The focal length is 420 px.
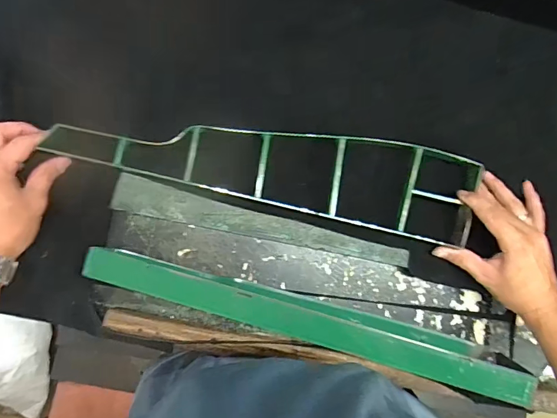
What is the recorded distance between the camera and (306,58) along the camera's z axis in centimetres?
48.2

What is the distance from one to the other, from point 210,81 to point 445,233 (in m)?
0.335

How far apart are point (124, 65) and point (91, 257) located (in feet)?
0.721

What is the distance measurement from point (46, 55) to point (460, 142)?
1.658 ft

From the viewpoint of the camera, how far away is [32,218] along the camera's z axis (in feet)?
1.380

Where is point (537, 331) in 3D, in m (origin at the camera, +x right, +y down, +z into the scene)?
(0.285, 0.134, 0.462)

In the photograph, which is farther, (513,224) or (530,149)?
(530,149)

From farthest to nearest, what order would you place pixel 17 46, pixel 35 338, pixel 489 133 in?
pixel 35 338 → pixel 489 133 → pixel 17 46

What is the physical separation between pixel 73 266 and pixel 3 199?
110 mm

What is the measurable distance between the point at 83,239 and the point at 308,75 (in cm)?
31.3

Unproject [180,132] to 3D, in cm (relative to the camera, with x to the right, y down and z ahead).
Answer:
(-10.7, -8.4, 45.9)

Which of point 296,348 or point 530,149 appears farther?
point 530,149

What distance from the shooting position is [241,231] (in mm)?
500

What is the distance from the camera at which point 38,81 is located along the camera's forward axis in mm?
473

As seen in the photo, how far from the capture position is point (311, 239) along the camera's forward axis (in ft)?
1.645

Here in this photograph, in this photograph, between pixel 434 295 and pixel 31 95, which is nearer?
pixel 31 95

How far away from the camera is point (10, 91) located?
1.536ft

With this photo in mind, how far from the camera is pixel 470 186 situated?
49.6 cm

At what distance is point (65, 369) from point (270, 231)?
1.122m

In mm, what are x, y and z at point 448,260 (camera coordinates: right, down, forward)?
(205, 62, 504)

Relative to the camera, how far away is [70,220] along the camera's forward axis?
1.533 feet

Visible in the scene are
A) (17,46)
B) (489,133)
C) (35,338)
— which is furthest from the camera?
(35,338)

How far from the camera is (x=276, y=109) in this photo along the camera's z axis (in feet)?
1.555
